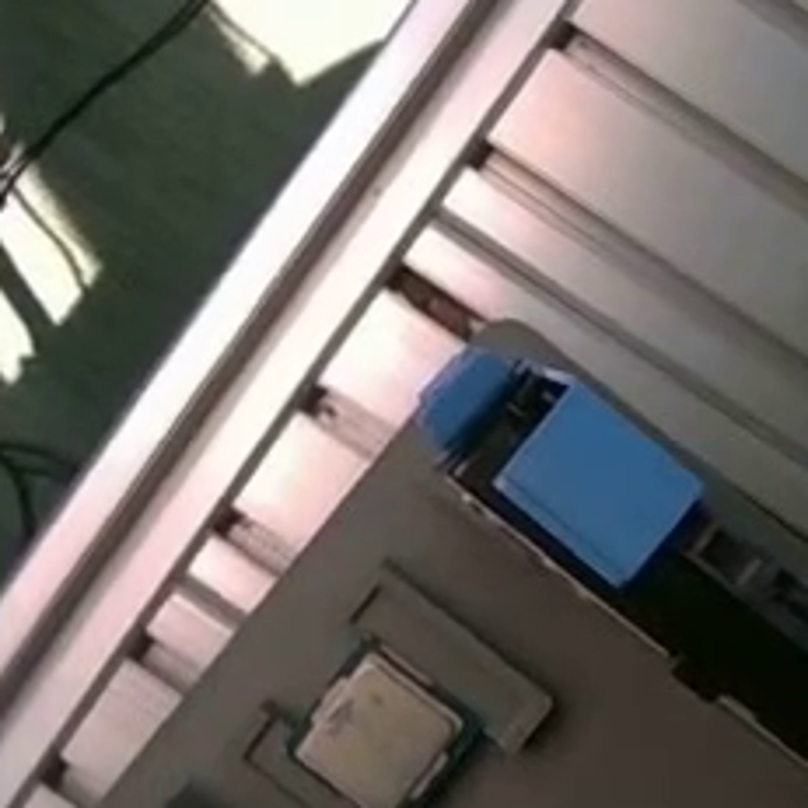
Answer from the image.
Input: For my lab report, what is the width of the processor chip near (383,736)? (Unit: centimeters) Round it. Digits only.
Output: 3
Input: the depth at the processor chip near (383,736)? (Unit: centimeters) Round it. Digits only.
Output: 35
